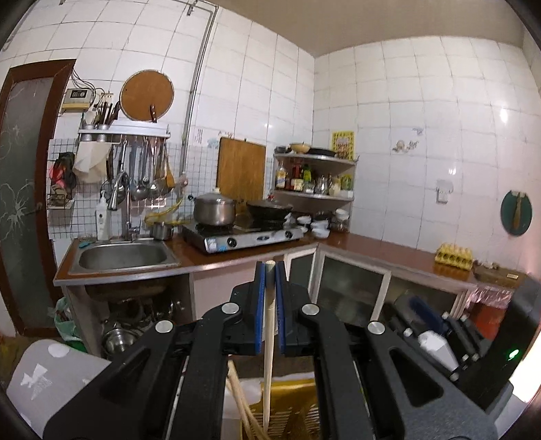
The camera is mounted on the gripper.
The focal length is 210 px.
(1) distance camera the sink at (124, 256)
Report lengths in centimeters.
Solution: 82.6 cm
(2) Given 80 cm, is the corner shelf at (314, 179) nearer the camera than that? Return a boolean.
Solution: false
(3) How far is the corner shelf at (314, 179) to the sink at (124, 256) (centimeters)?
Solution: 159.8 cm
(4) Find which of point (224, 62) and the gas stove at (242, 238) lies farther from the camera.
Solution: point (224, 62)
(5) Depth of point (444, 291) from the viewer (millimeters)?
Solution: 824 mm
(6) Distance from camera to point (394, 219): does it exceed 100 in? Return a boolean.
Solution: false
